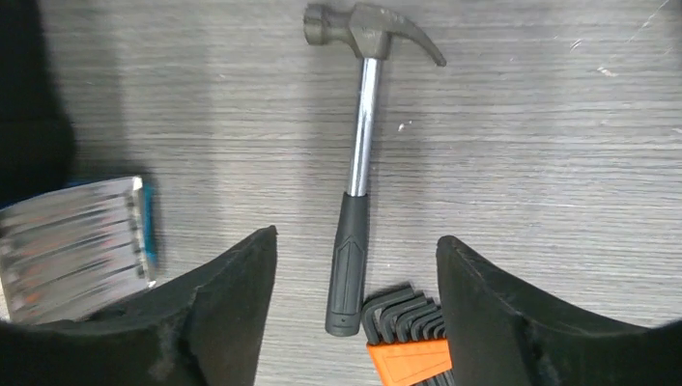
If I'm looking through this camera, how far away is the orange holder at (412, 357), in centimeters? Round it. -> 22 centimeters
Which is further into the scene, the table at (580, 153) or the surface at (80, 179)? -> the surface at (80, 179)
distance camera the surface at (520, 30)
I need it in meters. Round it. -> 0.18 meters
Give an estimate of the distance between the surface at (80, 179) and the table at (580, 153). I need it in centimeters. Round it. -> 26 centimeters
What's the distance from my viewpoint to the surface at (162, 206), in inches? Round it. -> 9 inches
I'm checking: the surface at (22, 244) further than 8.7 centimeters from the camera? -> yes
